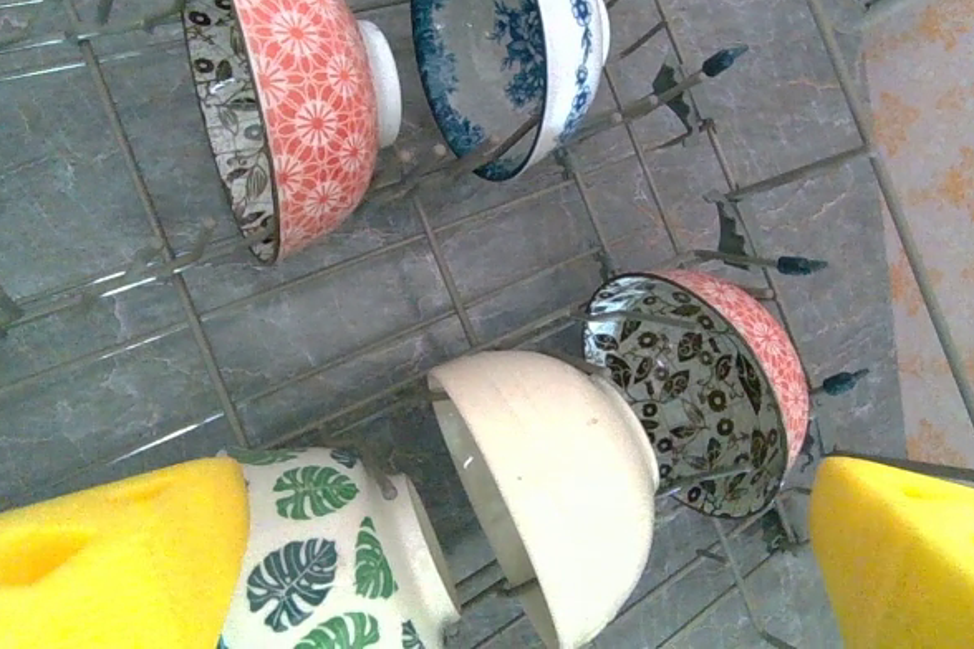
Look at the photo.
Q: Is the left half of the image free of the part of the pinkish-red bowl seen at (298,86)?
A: no
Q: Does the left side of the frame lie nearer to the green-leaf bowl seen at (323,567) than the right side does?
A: yes
